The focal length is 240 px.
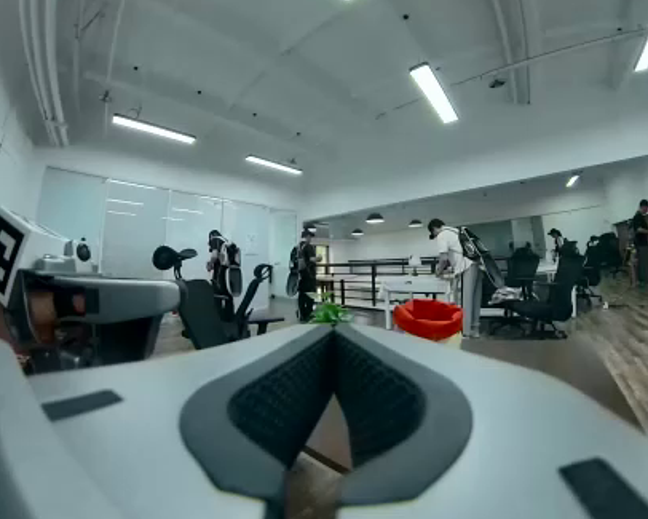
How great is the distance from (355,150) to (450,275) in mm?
3611

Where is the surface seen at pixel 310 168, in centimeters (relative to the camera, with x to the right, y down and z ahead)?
(-38.6, -241.9, 611.4)

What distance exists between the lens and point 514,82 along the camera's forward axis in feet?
7.034

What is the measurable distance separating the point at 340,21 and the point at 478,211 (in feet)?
17.538

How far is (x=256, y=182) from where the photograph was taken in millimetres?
5408

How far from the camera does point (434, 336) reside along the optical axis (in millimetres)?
560

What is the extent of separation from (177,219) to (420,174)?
4.672 m

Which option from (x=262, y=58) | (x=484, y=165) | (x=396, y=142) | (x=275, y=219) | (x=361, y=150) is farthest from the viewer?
(x=275, y=219)

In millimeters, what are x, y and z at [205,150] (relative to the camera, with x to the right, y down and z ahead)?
(-2554, -2185, 4459)

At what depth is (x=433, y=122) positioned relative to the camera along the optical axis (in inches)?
146.31

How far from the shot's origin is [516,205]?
4.683 metres

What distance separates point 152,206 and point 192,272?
1414 mm

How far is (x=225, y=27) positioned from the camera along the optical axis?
1927mm

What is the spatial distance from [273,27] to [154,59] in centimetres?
181.8

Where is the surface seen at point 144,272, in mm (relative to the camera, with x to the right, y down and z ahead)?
(-3108, 337, 3745)

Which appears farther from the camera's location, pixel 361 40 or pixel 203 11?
pixel 361 40

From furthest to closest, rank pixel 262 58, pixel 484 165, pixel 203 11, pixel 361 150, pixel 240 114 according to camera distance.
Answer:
pixel 361 150 → pixel 240 114 → pixel 484 165 → pixel 262 58 → pixel 203 11

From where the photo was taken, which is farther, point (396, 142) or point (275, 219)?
point (275, 219)

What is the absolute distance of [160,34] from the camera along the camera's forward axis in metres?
1.832

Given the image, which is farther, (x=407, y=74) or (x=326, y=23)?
(x=407, y=74)

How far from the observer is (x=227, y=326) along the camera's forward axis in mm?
2294

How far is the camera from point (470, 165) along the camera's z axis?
11.215 feet

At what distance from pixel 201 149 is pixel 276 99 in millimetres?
2061
